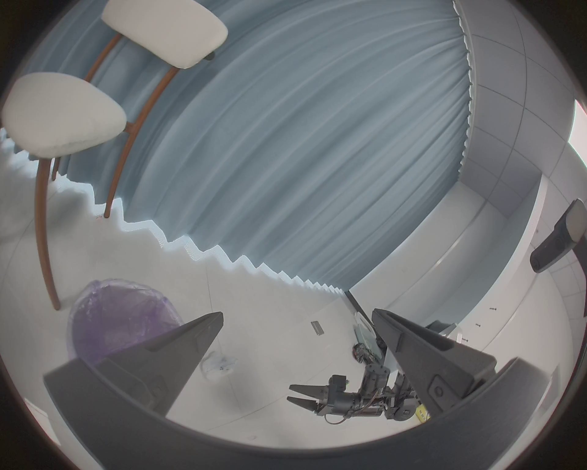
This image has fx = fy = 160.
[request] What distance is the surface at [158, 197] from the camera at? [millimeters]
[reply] That's 536 millimeters.
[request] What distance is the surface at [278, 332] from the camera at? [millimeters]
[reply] That's 774 millimeters.
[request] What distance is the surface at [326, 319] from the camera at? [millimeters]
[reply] That's 1295 millimeters.
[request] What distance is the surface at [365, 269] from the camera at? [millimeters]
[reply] That's 2018 millimeters.
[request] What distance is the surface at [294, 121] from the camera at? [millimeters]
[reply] That's 571 millimeters.
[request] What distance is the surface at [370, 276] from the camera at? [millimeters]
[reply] That's 2233 millimeters.
